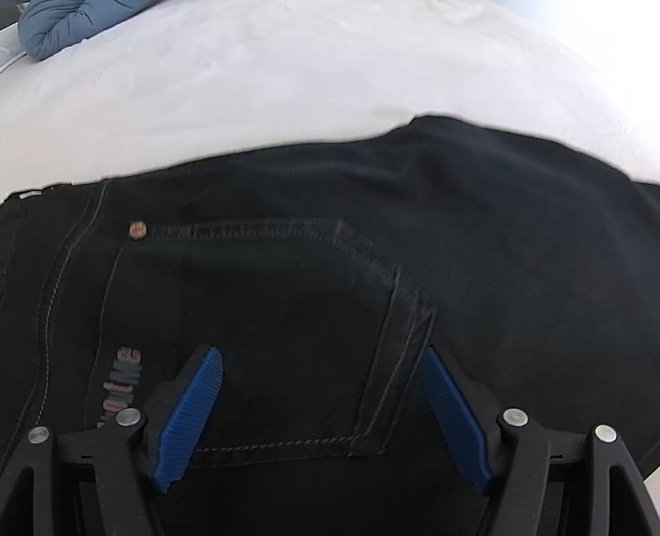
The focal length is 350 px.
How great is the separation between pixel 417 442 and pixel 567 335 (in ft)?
0.27

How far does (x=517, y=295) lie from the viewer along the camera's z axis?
0.454 ft

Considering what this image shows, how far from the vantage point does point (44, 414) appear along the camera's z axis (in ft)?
0.33

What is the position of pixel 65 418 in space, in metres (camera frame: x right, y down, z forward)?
(-0.111, 0.066, 0.103)

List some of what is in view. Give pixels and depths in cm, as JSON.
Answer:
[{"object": "white bed sheet", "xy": [264, 65], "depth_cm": 27.5}]

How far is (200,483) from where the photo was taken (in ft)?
0.33

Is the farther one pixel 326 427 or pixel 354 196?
pixel 354 196

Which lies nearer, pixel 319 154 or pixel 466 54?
pixel 319 154

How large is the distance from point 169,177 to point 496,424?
0.19 m

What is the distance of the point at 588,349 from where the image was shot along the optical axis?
0.12 metres

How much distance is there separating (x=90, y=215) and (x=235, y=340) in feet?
0.38

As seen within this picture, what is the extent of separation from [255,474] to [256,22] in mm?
454

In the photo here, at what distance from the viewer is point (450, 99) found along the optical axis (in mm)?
254

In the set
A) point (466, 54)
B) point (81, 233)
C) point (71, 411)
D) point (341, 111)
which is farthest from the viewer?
point (466, 54)

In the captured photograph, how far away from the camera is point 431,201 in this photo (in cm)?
16.7

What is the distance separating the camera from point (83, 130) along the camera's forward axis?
0.757 feet

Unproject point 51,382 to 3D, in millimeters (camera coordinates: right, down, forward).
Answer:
(-123, 53, 110)

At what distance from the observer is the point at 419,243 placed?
154mm
